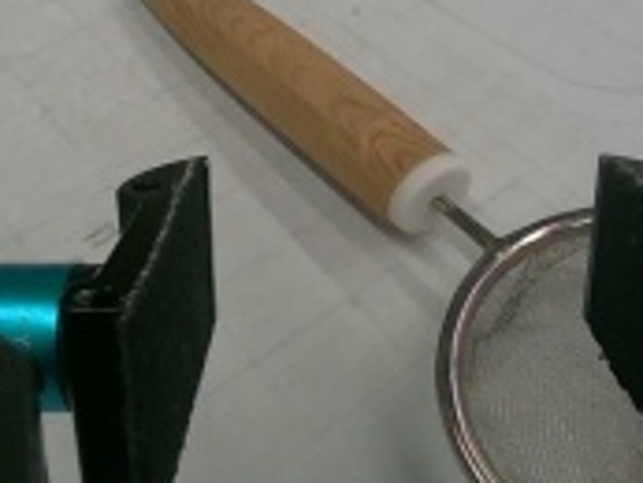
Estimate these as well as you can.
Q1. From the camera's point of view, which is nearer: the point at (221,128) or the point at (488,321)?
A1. point at (488,321)

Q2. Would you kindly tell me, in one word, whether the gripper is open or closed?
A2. Open

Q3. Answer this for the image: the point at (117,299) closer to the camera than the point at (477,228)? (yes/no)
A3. Yes

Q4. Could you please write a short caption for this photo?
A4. A wooden-handled mesh strainer lies on a pale surface, seen between the dark jaws of a gripper.

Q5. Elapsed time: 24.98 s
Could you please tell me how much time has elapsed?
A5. 24.98 s

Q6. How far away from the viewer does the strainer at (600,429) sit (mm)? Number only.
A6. 146

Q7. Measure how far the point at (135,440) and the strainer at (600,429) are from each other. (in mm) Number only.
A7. 100

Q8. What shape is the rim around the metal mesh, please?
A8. Round, like a circle

